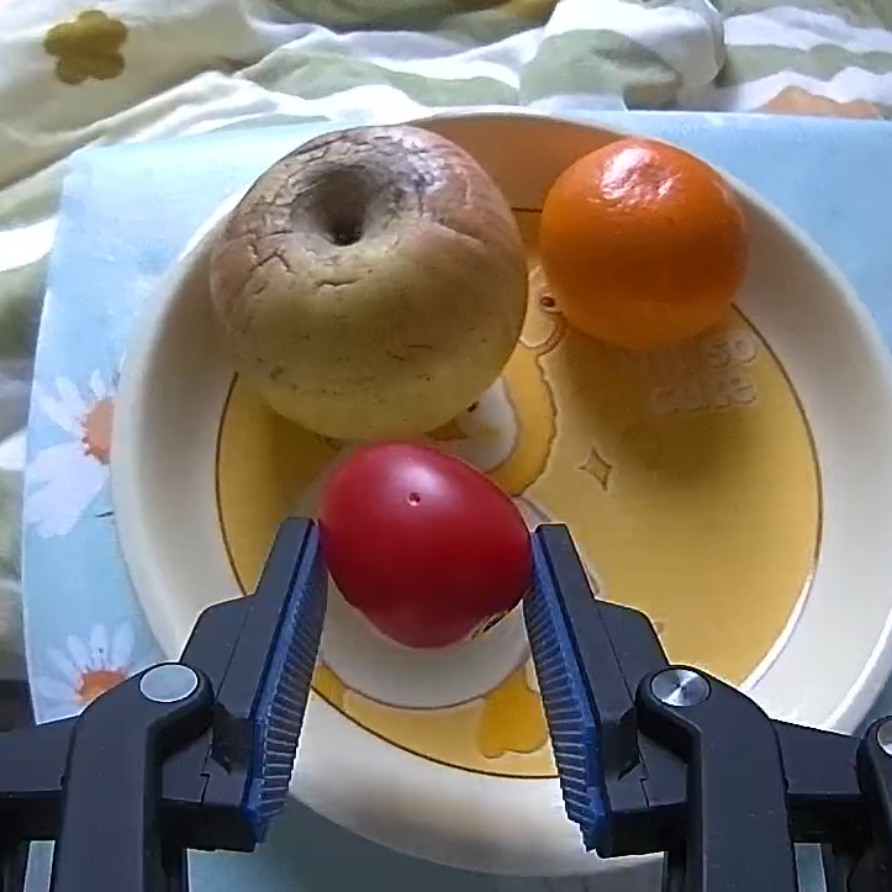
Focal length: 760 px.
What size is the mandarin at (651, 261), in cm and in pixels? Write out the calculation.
Actual size ~ 5.5 cm
Edge pixels: (599, 148), (687, 340)
Apparent size = sqrt((687 - 599)**2 + (340 - 148)**2) = 211 px
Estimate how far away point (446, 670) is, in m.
0.16
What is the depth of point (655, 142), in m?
0.20
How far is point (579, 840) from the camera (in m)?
0.12
